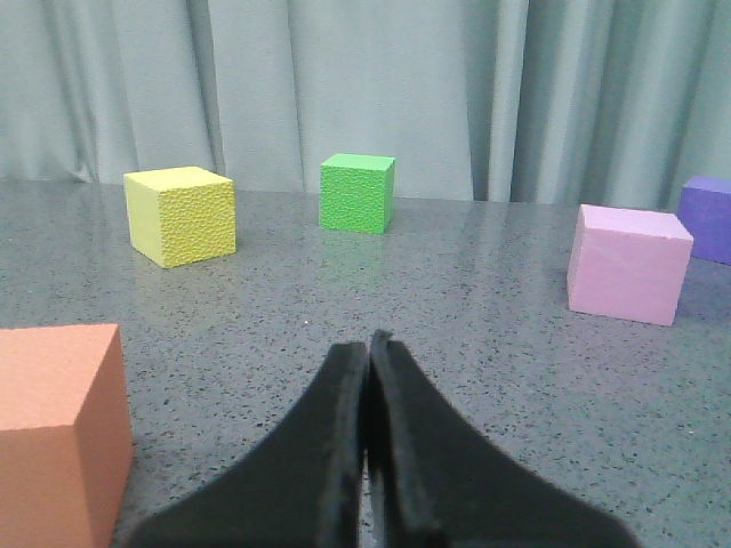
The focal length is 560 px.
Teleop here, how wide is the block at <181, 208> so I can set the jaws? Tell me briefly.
Close to 84 millimetres.

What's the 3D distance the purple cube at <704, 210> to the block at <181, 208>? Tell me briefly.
425 millimetres

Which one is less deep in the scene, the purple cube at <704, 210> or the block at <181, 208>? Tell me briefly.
Pretty sure it's the block.

